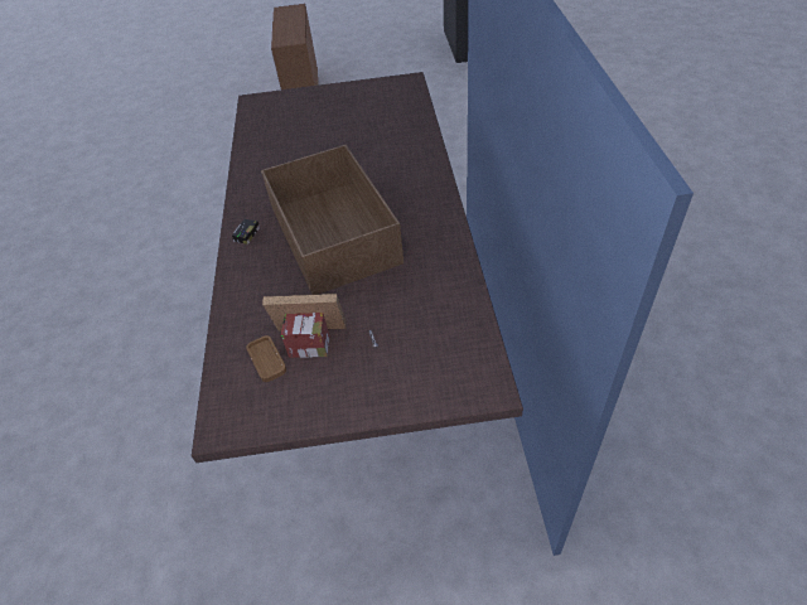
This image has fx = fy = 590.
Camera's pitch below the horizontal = 48 deg
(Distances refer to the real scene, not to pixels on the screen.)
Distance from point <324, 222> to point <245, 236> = 7.2 inches
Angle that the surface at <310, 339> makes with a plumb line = 2 deg
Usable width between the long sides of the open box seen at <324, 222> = 7.8 inches
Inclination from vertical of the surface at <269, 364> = 89 deg
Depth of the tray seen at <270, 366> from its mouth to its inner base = 0.3 inches
